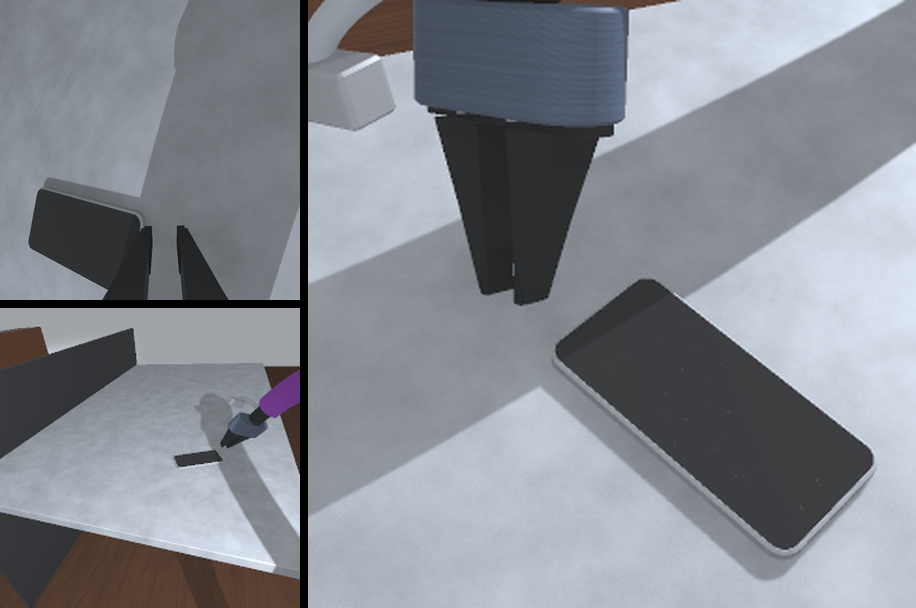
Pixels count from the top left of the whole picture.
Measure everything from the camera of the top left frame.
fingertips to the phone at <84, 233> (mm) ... 97
